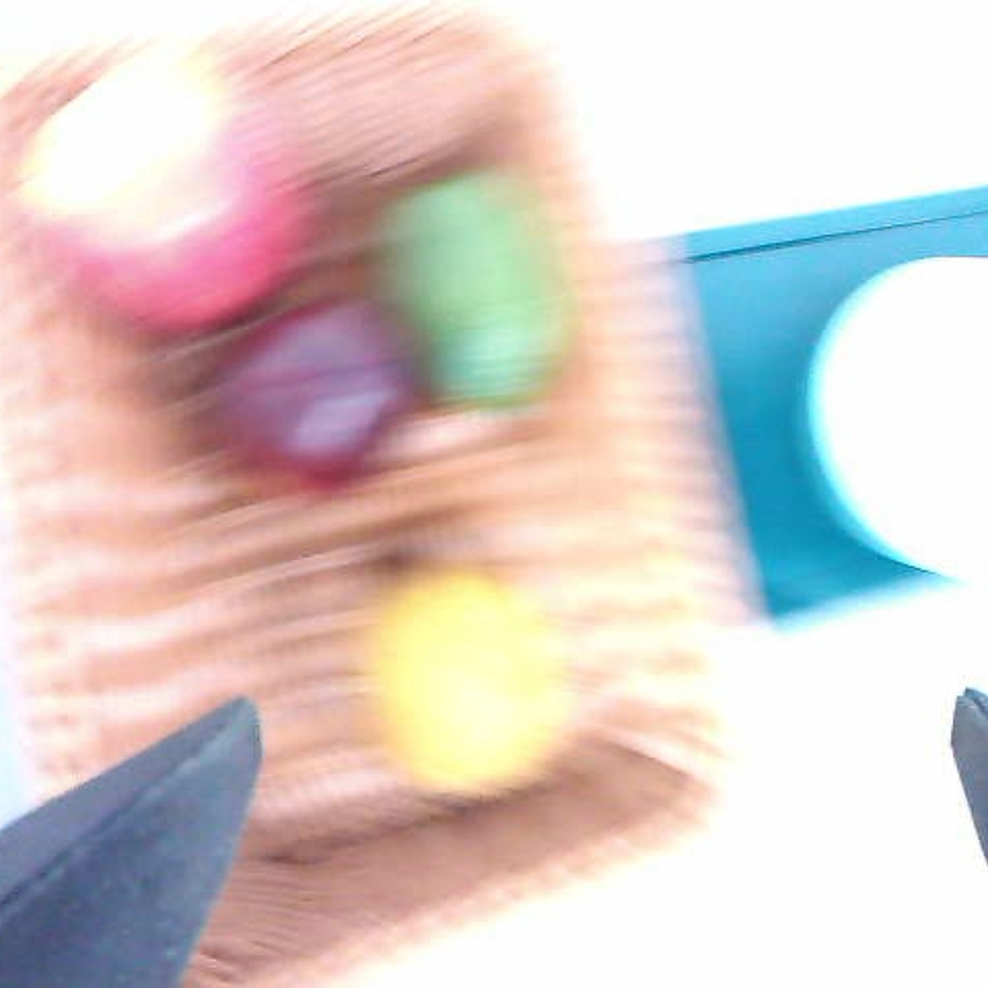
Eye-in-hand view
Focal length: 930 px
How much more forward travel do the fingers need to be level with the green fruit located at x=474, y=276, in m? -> 0.208
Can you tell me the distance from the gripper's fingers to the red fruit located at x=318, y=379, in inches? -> 7.8
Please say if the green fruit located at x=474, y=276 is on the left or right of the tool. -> left
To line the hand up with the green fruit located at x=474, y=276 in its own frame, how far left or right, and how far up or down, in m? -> left: 0.046 / up: 0.031
